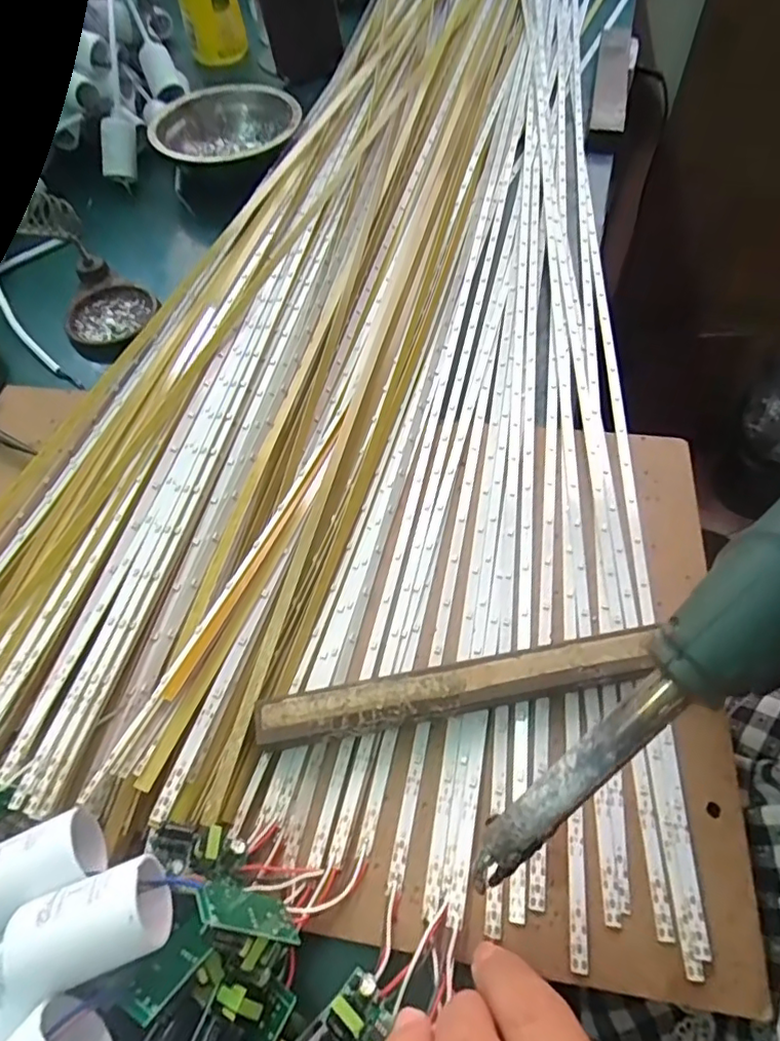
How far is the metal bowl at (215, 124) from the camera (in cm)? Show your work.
Edges: (147, 137), (301, 110)
Actual span ≈ 13.8 cm
Span in the image = √((301 − 147)² + (137 − 110)²) = 156 px
Focal length ≈ 580 px
Distance from the camera = focal length × actual span ÷ span in the image = 580 × 13.8 ÷ 156 = 51.3 cm
